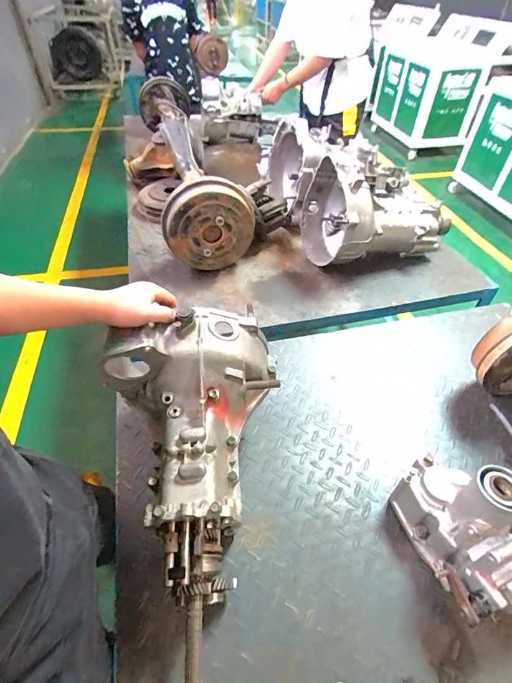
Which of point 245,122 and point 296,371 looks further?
point 245,122

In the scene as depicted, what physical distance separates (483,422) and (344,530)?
15.33 inches

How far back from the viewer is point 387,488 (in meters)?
0.667

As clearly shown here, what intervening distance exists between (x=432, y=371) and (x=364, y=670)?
23.52 inches

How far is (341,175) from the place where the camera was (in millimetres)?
992

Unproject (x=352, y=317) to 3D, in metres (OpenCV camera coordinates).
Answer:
(0.273, -0.068, 1.010)

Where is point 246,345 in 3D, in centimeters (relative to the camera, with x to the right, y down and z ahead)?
(-1.5, 0.7, 58.8)

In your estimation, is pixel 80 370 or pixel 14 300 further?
pixel 80 370

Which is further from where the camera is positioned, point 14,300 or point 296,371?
point 296,371

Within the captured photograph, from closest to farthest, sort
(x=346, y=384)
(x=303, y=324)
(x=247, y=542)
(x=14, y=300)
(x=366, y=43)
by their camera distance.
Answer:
(x=14, y=300) → (x=247, y=542) → (x=346, y=384) → (x=303, y=324) → (x=366, y=43)

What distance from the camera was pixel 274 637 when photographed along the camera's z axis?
1.679 ft

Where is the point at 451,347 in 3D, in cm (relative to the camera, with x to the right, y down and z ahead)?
(49.9, 1.5, 91.0)

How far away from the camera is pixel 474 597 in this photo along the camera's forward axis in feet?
1.604

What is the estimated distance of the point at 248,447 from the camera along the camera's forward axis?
711 mm

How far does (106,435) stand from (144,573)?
118.4cm

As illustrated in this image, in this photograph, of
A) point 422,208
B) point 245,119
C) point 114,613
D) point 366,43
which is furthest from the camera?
point 245,119

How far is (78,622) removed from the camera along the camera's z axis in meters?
0.371

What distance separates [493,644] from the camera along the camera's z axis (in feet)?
1.704

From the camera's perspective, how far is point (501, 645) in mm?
521

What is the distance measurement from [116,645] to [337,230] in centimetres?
115.5

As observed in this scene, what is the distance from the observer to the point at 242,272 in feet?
3.744

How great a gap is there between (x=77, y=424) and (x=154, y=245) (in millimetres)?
922

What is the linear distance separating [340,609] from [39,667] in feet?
1.329
